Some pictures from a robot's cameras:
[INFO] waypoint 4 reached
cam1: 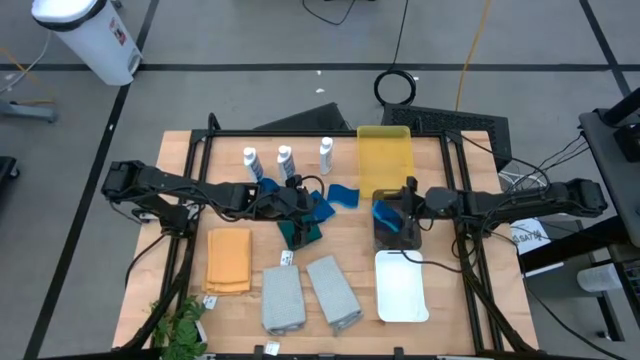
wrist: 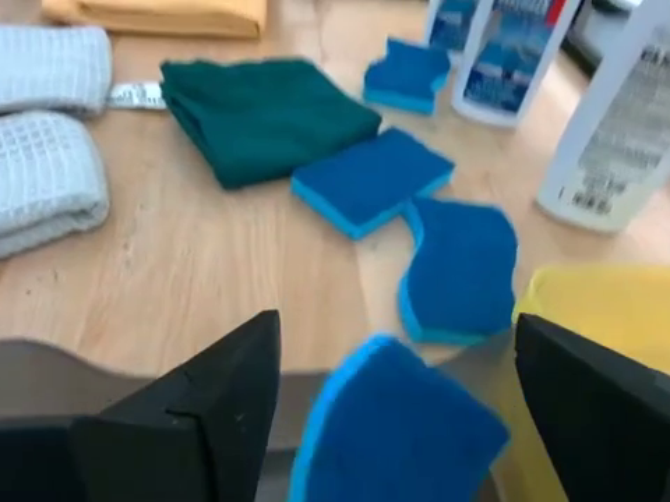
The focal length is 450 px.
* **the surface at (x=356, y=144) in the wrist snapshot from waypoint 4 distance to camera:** 33.1 centimetres
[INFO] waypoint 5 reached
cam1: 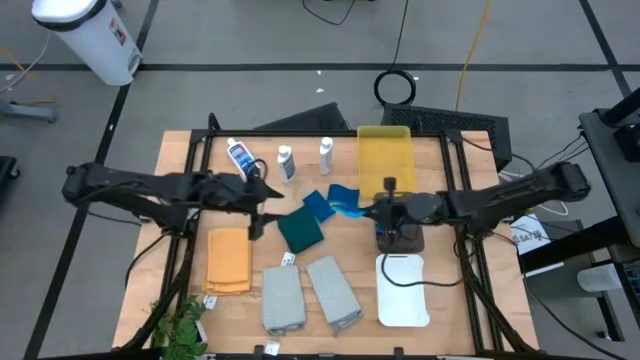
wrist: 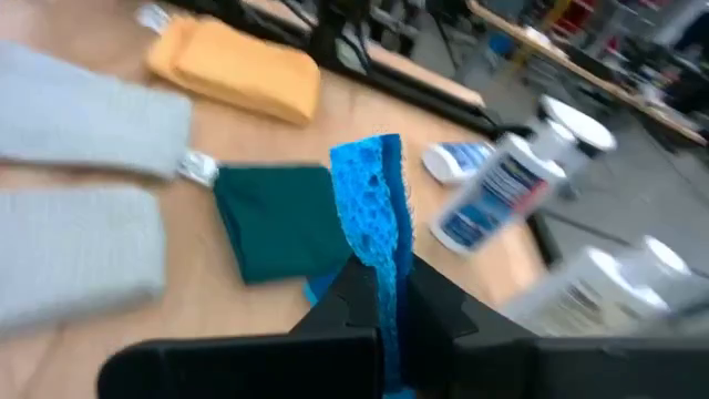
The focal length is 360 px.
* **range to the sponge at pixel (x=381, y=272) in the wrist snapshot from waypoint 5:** 8.6 centimetres
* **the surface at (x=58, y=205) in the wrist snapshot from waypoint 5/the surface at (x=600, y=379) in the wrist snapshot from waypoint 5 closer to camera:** The surface at (x=600, y=379) in the wrist snapshot from waypoint 5
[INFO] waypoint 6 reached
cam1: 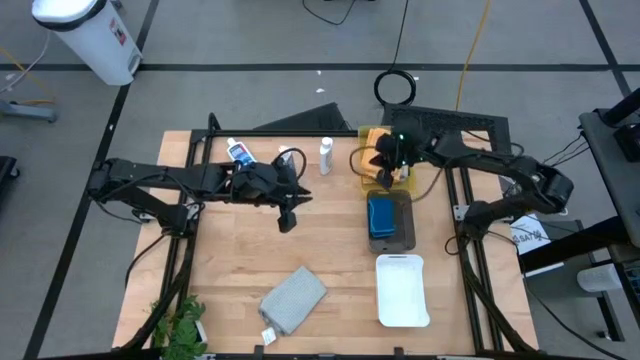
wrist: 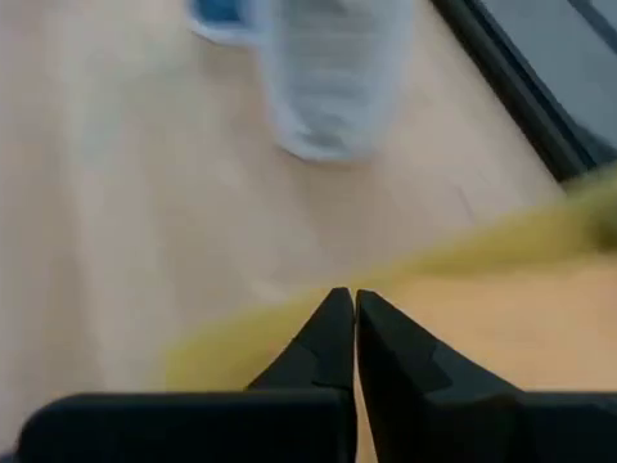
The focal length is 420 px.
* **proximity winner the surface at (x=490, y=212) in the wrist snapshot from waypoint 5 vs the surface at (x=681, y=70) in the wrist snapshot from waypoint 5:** The surface at (x=490, y=212) in the wrist snapshot from waypoint 5
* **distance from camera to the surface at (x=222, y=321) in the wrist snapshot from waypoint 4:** 23.5 centimetres
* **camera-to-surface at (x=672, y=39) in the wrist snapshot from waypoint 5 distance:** 409.4 centimetres
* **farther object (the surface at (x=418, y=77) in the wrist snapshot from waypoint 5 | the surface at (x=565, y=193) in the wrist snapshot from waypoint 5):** The surface at (x=565, y=193) in the wrist snapshot from waypoint 5
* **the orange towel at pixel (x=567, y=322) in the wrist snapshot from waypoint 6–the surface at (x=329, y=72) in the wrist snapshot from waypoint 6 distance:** 15.9 centimetres
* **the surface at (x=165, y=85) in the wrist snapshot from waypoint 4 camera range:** 32.5 centimetres
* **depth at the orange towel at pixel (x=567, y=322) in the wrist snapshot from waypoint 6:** 17.2 centimetres
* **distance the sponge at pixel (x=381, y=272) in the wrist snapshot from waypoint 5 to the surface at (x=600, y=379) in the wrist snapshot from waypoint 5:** 5.3 centimetres
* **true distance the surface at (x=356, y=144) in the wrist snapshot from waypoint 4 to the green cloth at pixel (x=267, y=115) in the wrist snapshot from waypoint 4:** 6.7 centimetres
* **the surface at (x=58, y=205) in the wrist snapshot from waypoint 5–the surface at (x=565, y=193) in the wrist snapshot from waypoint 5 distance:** 310.5 centimetres
